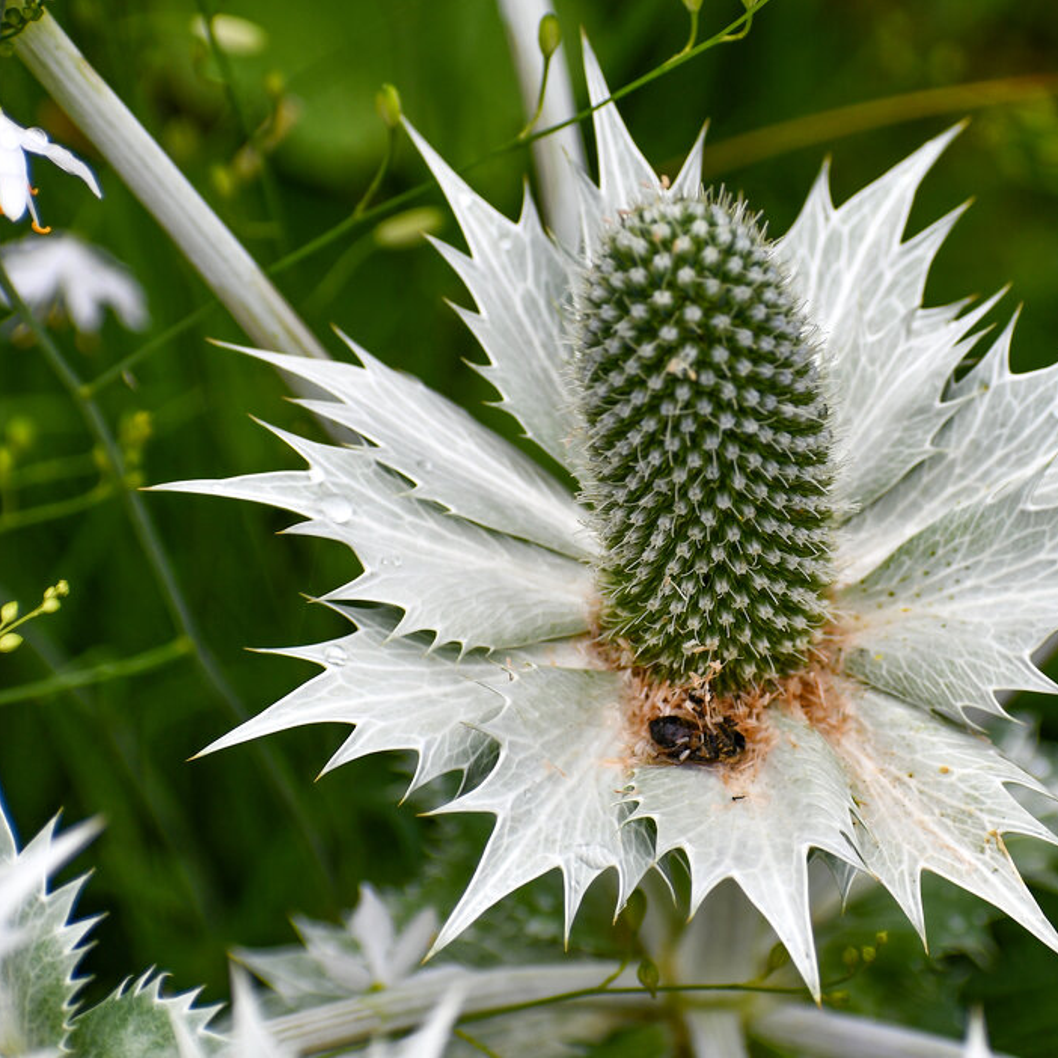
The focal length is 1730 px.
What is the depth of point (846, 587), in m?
0.146
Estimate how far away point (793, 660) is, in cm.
14.3
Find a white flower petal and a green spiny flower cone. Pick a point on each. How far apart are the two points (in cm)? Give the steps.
White flower petal: pixel (442, 451), depth ≈ 13.8 cm
Green spiny flower cone: pixel (701, 448), depth ≈ 13.7 cm
Gap across the image ≈ 2.1 cm
Depth gap = 13.8 - 13.7 = 0.1 cm
Distance = √(gap across the image² + depth gap²) = √(2.1² + 0.1²) = 2.1 cm
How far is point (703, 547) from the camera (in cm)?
14.0
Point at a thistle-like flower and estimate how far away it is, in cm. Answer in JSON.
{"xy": [718, 547], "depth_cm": 13.9}
